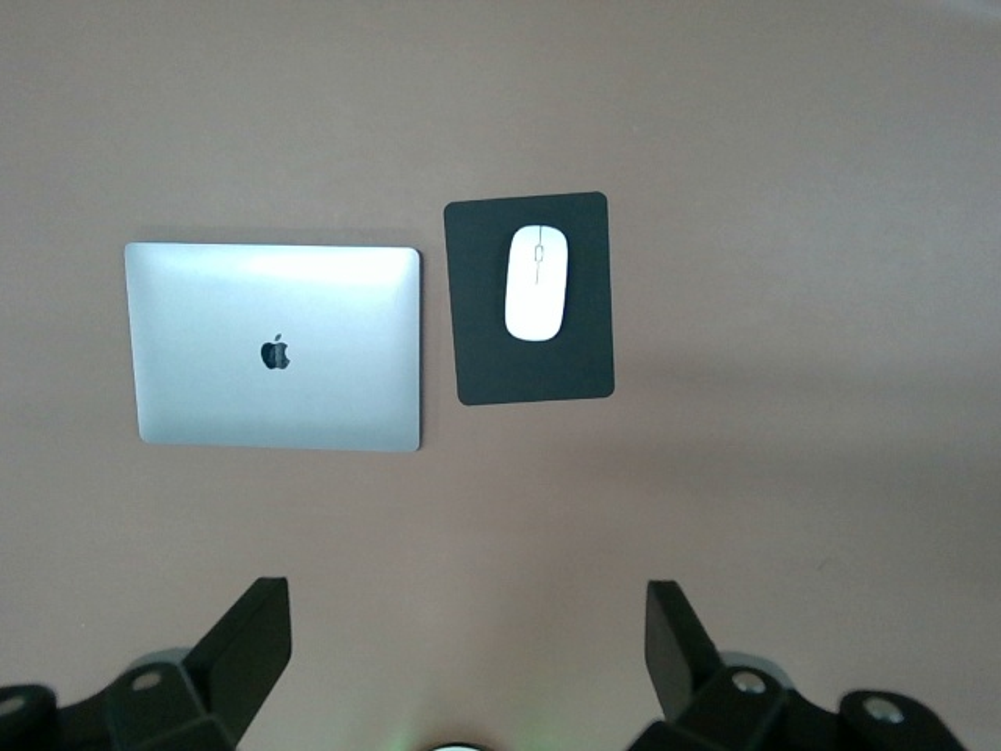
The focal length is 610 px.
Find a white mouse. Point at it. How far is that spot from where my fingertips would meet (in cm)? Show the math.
Where the fingertips would meet: at (467, 611), depth ≈ 16.4 cm
White mouse: at (537, 262), depth ≈ 59.3 cm
Ahead = object depth - fingertip depth = 59.3 - 16.4 = 42.9 cm
Right of the fingertips ≈ 4.1 cm
Down from the fingertips ≈ -18.0 cm
Distance = sqrt(ahead^2 + right^2 + down^2) = sqrt(42.9^2 + 4.1^2 + (-18.0)^2) = 46.7 cm
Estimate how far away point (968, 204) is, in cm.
59.8
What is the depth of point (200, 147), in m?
0.60
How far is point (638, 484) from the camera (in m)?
0.65
